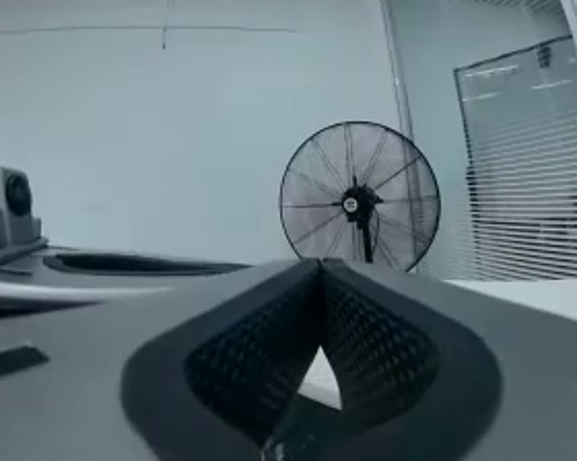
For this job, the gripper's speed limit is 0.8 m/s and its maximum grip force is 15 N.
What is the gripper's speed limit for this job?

The gripper's speed limit for this job is 0.8 m/s.

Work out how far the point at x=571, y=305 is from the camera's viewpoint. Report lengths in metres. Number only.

0.25

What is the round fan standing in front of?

The round fan is standing in front of a pale wall.

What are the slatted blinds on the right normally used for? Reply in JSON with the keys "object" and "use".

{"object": "slatted blinds", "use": "controlling light and privacy at a window"}

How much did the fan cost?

I can't tell what the fan cost from this photo.

